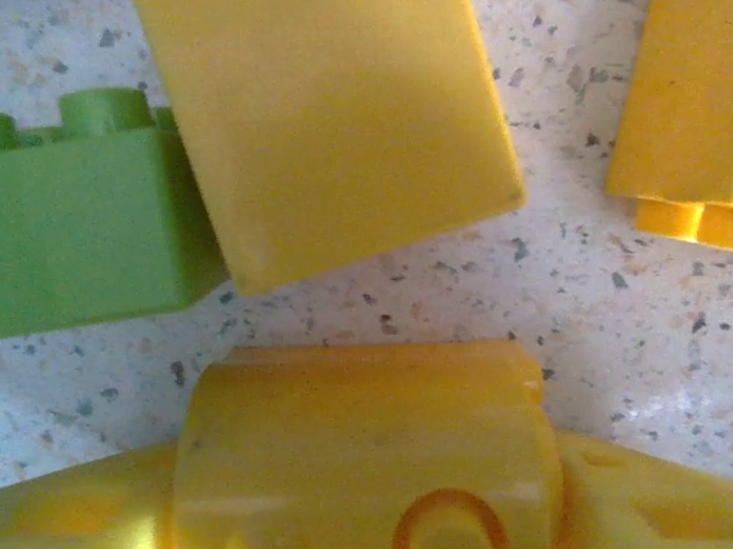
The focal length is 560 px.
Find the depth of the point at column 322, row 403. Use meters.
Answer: The depth is 0.070 meters.
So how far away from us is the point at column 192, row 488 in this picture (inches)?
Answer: I'd estimate 2.6 inches.
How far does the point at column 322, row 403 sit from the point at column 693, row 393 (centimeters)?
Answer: About 6.4 centimeters, straight-line.
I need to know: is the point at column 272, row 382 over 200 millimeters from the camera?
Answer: No
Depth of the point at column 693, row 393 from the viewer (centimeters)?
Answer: Close to 9.3 centimeters.
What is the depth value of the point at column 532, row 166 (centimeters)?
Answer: Its depth is about 8.6 centimeters.
